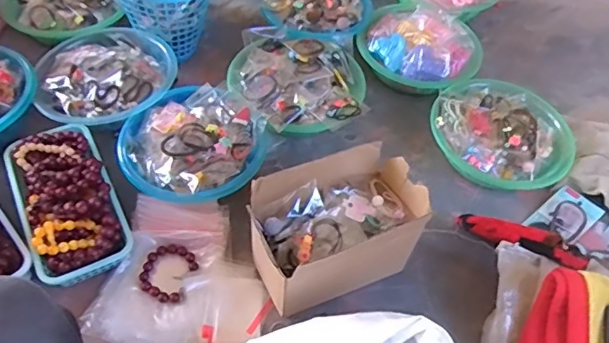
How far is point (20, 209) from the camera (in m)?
0.723
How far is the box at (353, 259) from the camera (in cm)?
70.5
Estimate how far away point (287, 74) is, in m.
0.885
